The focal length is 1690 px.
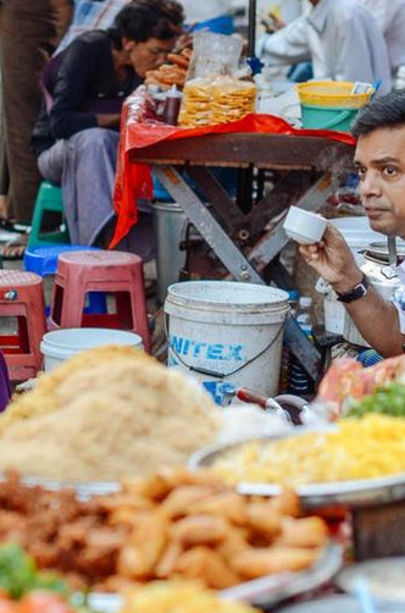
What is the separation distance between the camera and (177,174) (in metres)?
6.62

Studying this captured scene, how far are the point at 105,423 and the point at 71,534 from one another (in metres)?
0.38

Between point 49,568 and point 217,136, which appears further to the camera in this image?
point 217,136

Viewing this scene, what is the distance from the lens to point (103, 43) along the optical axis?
25.4 ft

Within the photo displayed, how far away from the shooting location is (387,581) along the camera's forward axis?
273 cm

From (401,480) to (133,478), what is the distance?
467 mm

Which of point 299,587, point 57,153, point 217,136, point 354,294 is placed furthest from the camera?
point 57,153

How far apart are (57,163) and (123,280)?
116 cm

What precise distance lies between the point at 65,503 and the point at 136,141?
3.84 m

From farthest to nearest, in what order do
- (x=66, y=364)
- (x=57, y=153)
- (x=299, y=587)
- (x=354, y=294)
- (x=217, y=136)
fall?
(x=57, y=153), (x=217, y=136), (x=354, y=294), (x=66, y=364), (x=299, y=587)

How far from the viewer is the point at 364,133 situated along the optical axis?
4.65 meters

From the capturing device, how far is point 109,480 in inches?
115

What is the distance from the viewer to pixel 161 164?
6558 mm

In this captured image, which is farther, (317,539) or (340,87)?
(340,87)

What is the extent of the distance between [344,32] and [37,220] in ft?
5.63

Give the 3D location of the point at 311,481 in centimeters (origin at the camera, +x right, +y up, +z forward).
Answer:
(18, -29, 285)

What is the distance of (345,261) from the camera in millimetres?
4788

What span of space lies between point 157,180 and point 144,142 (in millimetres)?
426

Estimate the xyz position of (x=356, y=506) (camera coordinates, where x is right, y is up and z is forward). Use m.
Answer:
(0.25, -0.33, 2.79)

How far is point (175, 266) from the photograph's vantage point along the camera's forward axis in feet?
24.0

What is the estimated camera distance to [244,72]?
22.9 feet

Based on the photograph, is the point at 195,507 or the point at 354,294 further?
the point at 354,294

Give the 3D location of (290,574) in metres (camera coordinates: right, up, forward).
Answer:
(0.13, -0.41, 2.58)
